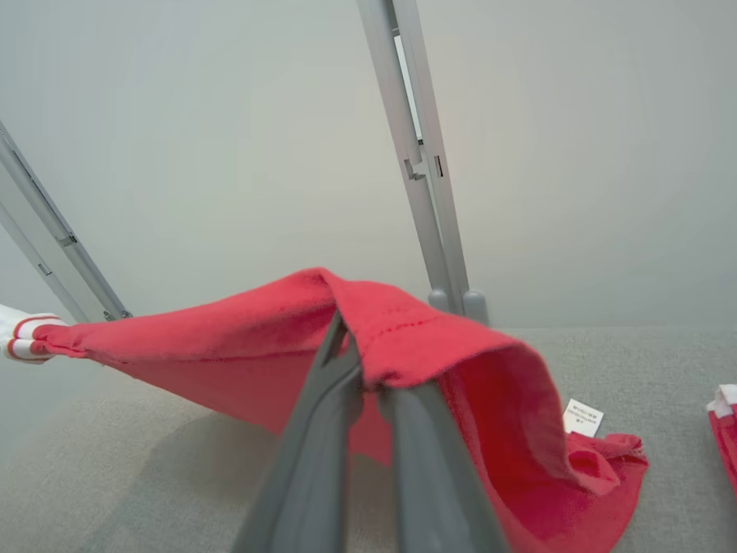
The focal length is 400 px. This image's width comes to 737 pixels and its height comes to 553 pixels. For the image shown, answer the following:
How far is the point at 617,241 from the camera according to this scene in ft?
2.08

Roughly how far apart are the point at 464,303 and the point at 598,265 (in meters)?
0.24

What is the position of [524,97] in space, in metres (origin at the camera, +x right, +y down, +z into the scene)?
(0.220, -0.253, 0.567)

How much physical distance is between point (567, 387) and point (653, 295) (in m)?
0.45

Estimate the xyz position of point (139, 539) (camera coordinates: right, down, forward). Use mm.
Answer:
(-188, 216, 314)

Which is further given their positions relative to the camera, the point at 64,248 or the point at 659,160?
the point at 64,248

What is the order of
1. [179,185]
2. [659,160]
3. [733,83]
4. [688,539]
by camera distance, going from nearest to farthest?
1. [688,539]
2. [733,83]
3. [659,160]
4. [179,185]

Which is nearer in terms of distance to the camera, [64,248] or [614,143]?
[614,143]

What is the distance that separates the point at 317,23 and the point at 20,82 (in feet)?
2.51

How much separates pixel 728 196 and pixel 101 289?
4.839 ft

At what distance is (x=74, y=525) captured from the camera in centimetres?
34.2

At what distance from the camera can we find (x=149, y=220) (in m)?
0.97

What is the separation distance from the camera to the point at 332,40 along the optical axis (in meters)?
0.61

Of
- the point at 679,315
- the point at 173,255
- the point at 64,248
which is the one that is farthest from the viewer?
the point at 64,248

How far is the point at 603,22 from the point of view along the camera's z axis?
49.1 cm

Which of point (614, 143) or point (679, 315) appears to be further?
point (679, 315)

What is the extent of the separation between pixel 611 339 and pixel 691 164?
345 millimetres

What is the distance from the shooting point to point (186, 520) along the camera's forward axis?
0.32m

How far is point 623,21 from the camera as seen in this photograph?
0.48m

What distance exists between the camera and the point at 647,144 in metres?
0.55

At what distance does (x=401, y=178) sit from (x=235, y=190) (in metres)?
0.36

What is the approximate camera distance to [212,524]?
30.8 cm

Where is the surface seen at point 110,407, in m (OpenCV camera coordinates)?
(-0.316, 0.161, 0.473)
